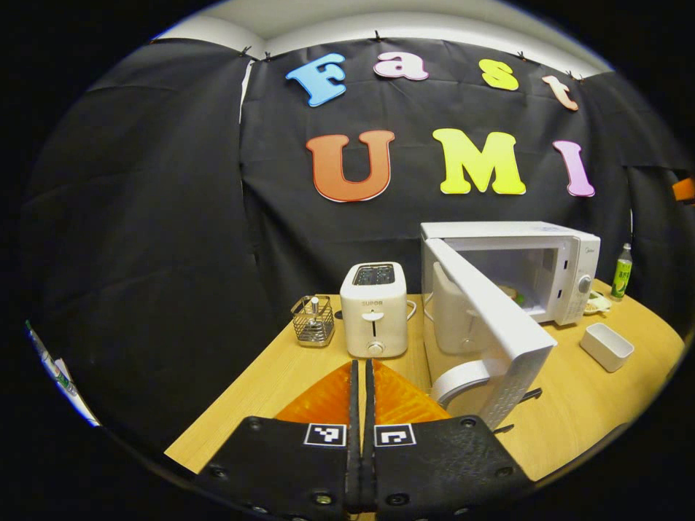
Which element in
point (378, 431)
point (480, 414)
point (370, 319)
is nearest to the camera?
point (378, 431)

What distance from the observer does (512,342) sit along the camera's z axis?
0.291 feet

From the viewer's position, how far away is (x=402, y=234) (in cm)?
75.3

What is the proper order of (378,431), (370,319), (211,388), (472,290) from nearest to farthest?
(378,431), (472,290), (370,319), (211,388)

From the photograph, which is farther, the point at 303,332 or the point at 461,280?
the point at 303,332

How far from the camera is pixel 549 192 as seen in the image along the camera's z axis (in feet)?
2.004

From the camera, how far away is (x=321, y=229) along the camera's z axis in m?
0.770

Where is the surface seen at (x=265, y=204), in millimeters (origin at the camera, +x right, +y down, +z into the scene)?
(-291, -222, 760)

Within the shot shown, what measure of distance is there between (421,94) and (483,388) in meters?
0.982

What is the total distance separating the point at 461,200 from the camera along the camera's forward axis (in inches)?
27.92

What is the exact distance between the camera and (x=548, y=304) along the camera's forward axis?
365 millimetres

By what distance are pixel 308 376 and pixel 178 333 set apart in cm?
48.4

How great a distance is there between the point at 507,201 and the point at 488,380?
826 millimetres

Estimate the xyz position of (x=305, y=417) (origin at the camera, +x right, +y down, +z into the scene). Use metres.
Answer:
(-0.020, 0.076, 0.077)

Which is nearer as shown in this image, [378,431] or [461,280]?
[378,431]

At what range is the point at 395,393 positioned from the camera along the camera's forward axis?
0.095 m

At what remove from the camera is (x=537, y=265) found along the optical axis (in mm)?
418

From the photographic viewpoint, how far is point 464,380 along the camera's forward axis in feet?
0.361

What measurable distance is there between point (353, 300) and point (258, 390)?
25.1cm

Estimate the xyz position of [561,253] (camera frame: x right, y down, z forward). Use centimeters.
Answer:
(43.7, -2.0, 32.8)

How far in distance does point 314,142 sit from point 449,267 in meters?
0.716

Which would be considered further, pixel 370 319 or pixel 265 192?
pixel 265 192

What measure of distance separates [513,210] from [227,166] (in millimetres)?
1025
